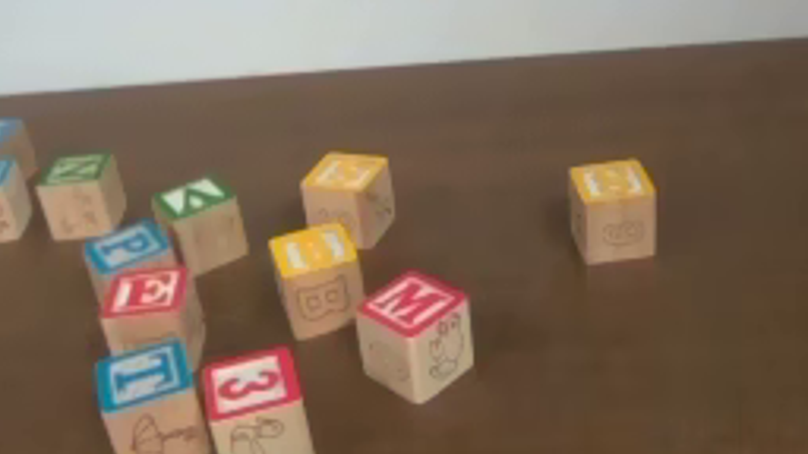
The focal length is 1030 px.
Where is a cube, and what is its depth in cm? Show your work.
Position in the image: (610, 193)
Opposite edges: (609, 165), (619, 259)
Size in the image = √((619 − 609)² + (259 − 165)²) = 95 px
Real size ≈ 4.0 cm
Distance from the camera = focal length × real size / size in the image = 1030 × 4.0 / 95 = 43.4 cm
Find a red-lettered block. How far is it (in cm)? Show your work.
Position in the image: (415, 326)
Opposite edges: (409, 272), (420, 401)
Size in the image = √((420 − 409)² + (401 − 272)²) = 129 px
Real size ≈ 4.7 cm
Distance from the camera = focal length × real size / size in the image = 1030 × 4.7 / 129 = 37.5 cm
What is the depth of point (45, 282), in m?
0.461
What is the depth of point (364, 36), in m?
0.624
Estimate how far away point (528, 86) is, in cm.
58.9
